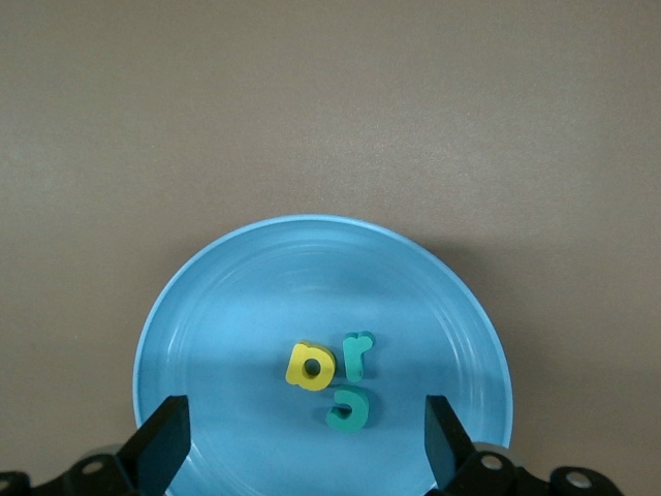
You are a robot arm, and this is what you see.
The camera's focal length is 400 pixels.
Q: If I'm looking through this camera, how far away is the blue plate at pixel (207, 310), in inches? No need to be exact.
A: 9
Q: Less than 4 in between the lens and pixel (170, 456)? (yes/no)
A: No
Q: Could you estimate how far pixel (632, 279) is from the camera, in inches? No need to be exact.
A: 8
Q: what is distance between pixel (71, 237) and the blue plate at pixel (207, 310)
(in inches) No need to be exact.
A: 4
